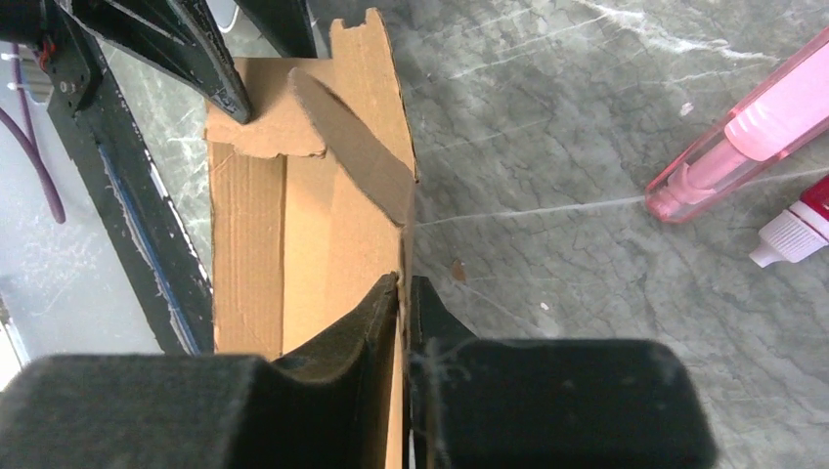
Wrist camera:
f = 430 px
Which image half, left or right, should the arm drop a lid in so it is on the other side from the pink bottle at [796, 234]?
Left

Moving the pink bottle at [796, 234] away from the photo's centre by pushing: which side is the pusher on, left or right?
Left

